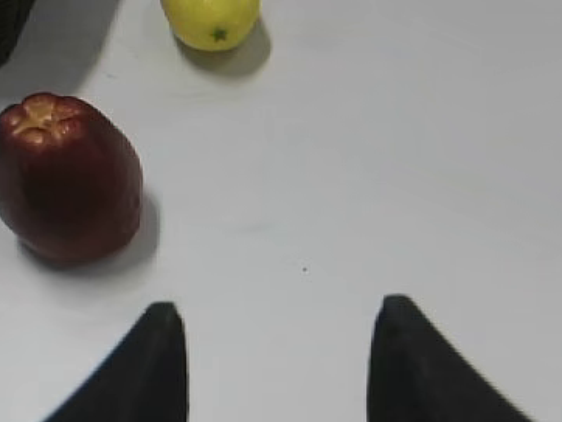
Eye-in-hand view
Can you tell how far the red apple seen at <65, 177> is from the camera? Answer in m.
about 0.319 meters

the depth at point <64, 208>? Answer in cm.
about 32.6 centimeters

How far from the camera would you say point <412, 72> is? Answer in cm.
about 43.5 centimeters

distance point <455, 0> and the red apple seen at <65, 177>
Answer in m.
about 0.279 meters

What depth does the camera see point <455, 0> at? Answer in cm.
about 47.5 centimeters

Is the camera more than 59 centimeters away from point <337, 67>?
no

